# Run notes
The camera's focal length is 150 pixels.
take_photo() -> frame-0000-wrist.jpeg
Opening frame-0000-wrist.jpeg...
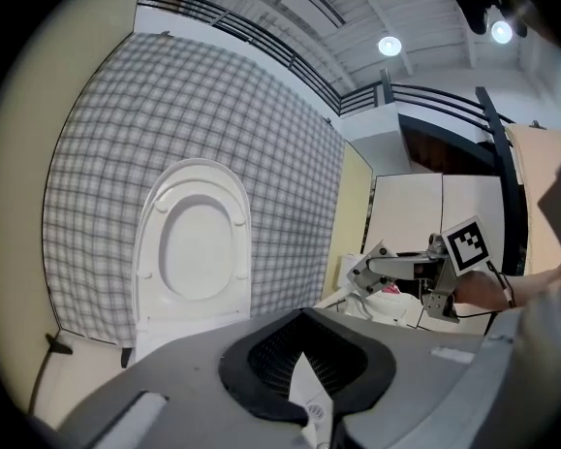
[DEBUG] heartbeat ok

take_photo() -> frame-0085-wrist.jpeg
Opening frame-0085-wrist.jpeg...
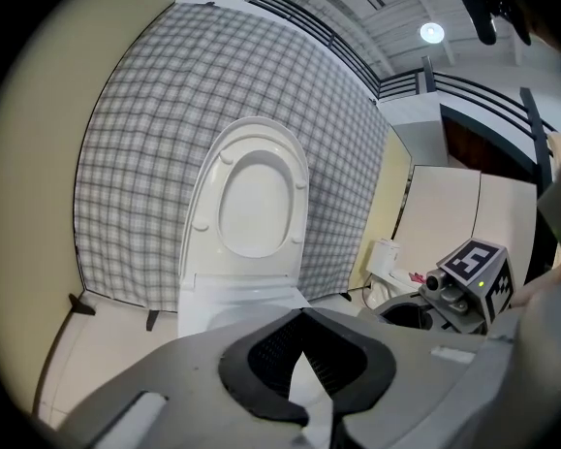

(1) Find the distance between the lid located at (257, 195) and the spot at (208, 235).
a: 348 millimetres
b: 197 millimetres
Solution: b: 197 millimetres
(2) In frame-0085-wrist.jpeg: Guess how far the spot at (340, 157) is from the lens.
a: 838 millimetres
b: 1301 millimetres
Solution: a: 838 millimetres
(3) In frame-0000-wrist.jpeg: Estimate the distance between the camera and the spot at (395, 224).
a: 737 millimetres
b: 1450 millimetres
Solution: b: 1450 millimetres
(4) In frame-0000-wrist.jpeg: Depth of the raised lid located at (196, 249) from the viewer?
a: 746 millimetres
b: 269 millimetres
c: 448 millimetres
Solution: c: 448 millimetres
